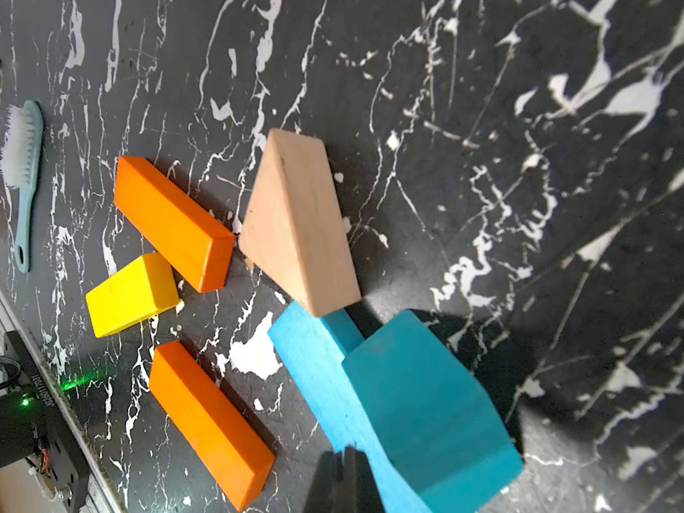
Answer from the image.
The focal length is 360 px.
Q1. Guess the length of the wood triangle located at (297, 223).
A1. approximately 53 millimeters

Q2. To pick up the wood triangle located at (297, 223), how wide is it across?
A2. approximately 37 millimeters

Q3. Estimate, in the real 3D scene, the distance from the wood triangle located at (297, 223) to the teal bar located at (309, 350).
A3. approximately 46 millimeters

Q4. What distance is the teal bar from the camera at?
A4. approximately 132 millimeters

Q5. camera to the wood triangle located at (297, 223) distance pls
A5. approximately 113 millimeters

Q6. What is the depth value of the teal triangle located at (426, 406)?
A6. approximately 93 millimeters

